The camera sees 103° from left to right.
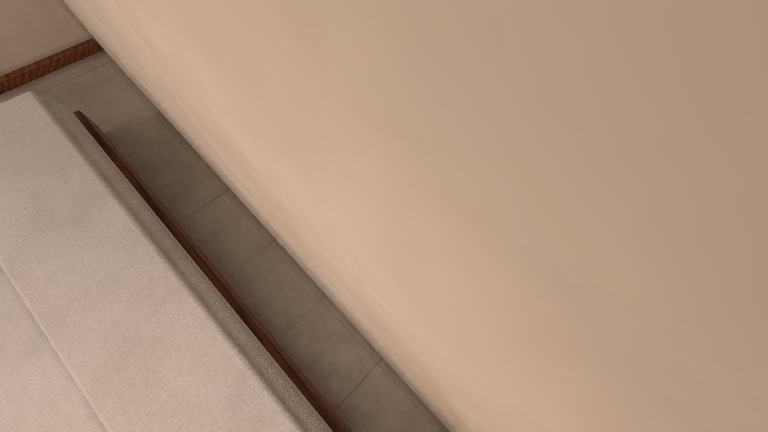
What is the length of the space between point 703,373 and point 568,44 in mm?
142

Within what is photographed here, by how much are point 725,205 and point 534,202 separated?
0.184 feet

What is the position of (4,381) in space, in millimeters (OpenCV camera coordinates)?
(-1618, 706, 1302)

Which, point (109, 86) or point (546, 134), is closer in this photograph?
point (546, 134)

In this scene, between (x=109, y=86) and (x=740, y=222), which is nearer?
(x=740, y=222)

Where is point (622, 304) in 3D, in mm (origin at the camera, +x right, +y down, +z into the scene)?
(103, 38, 132)

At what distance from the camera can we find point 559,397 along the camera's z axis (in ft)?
0.822

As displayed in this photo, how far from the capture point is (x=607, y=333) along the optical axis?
0.498 ft

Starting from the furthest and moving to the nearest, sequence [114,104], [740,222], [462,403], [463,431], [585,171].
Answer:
[114,104] → [463,431] → [462,403] → [585,171] → [740,222]

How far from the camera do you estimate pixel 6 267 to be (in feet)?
4.685

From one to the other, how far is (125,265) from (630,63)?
195.6 cm

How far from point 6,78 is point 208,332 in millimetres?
2784

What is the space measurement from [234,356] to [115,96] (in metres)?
2.473

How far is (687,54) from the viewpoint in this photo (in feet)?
0.223

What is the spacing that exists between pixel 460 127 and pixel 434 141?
0.021 meters

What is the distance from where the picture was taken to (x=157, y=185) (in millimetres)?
2257

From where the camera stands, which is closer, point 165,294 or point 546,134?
point 546,134

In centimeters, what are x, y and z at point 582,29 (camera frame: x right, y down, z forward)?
(5.1, -4.8, 7.9)

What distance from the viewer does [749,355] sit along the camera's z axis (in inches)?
4.09

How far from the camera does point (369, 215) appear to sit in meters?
0.304

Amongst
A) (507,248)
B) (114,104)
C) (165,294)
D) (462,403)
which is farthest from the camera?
(114,104)

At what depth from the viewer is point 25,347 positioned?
135.4 centimetres

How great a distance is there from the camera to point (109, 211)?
5.174ft
